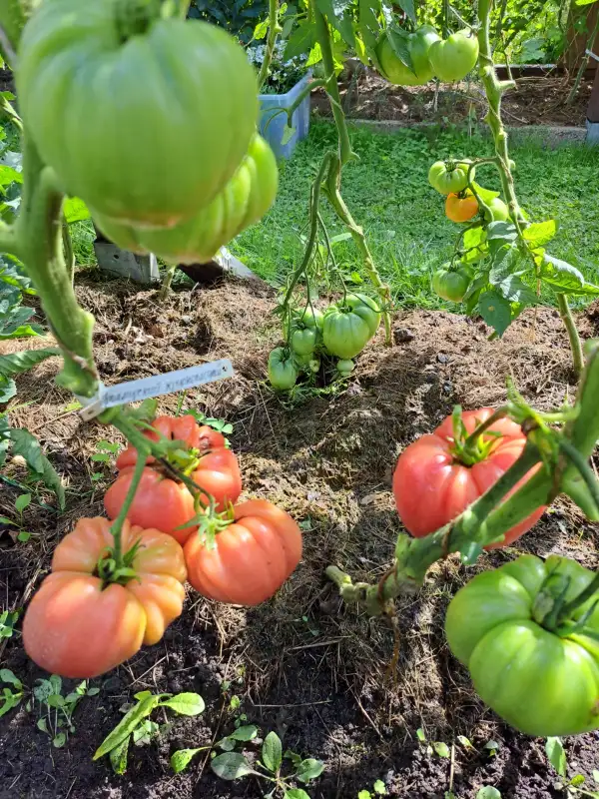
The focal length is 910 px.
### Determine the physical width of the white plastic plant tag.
1.3cm.

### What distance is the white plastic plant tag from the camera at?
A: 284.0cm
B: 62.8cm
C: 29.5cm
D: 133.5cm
B

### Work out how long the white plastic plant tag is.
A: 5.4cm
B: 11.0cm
B

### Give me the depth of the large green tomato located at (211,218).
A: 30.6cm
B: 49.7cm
B

